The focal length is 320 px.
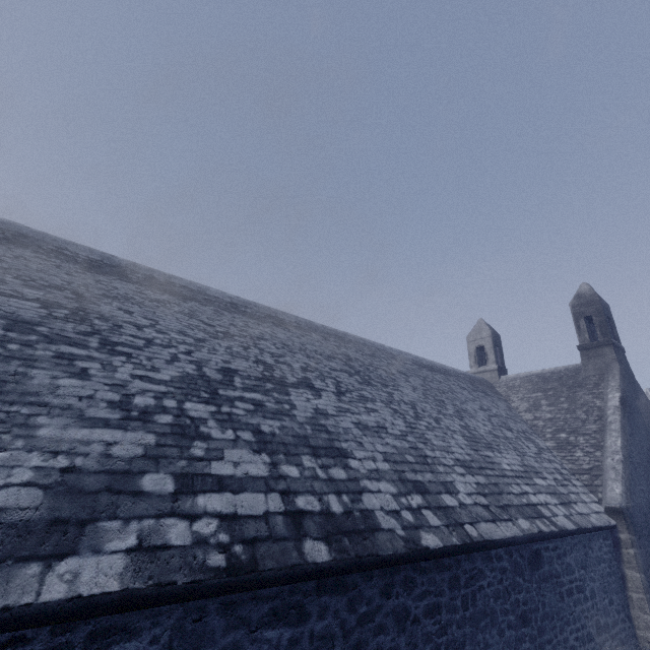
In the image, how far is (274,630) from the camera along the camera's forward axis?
3350 millimetres

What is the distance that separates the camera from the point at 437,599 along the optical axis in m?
4.70

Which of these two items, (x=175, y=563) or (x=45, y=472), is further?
(x=45, y=472)

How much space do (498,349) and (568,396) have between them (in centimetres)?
610

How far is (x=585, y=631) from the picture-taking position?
22.1ft

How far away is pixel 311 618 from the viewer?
11.8ft

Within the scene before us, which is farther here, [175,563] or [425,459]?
[425,459]

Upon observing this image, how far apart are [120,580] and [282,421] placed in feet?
10.8

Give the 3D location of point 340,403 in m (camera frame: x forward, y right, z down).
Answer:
(7.55, 0.37, 1.83)

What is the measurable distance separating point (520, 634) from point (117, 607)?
654 centimetres

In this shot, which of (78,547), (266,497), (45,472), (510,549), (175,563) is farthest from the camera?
(510,549)

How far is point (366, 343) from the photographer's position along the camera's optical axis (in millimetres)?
14297

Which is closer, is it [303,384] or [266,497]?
[266,497]

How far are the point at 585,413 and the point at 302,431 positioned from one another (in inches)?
516

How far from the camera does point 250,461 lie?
14.9 ft

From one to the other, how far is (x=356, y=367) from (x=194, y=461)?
717cm

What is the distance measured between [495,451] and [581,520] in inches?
89.2

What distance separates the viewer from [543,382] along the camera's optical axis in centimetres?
1636

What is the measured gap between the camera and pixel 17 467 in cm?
310

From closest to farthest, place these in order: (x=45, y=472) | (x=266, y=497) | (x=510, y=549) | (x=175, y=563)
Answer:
(x=175, y=563) → (x=45, y=472) → (x=266, y=497) → (x=510, y=549)

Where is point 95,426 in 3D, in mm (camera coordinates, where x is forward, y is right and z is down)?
(3943, -2779, 1226)

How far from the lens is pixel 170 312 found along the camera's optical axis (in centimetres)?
820

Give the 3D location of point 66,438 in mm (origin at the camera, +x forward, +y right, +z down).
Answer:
(3615, -2875, 1260)
